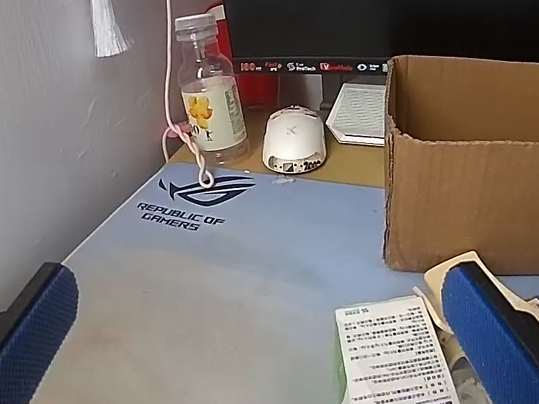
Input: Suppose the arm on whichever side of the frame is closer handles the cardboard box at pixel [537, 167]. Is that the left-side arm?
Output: no
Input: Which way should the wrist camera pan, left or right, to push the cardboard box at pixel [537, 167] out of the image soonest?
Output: left
